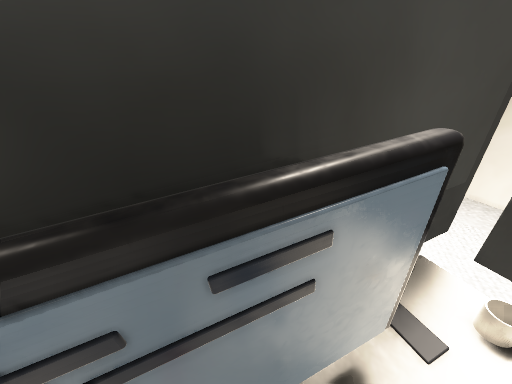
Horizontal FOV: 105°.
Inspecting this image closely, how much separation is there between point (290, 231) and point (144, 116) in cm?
29.4

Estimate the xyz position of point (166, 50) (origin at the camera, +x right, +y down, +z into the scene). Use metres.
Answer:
(-0.133, -0.211, 0.291)

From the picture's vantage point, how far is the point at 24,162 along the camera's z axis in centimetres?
28.5

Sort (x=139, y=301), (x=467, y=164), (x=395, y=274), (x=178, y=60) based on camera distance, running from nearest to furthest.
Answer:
(x=139, y=301) < (x=178, y=60) < (x=395, y=274) < (x=467, y=164)

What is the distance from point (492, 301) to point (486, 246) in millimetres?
324

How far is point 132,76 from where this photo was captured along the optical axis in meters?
0.289

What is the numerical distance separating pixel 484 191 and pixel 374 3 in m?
2.999

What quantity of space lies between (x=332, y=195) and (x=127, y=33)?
345 mm

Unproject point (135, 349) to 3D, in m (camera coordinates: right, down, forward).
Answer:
(-0.111, 0.146, 0.181)

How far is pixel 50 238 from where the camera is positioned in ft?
0.453

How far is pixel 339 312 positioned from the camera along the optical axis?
0.312 metres

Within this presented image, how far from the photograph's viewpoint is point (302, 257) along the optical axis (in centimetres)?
21.0

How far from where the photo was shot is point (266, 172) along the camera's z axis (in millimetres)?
198

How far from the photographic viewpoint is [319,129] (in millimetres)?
448

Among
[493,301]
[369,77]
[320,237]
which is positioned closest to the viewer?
[320,237]

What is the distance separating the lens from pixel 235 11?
302mm

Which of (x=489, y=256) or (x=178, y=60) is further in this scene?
(x=489, y=256)

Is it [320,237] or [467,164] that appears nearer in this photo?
[320,237]

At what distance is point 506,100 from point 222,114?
1021 mm

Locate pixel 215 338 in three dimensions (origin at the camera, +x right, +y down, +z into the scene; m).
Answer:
(-0.044, 0.159, 0.213)

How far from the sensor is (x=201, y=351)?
0.220 meters

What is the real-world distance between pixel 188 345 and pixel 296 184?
19.7 centimetres

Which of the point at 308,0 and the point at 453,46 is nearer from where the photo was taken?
the point at 308,0
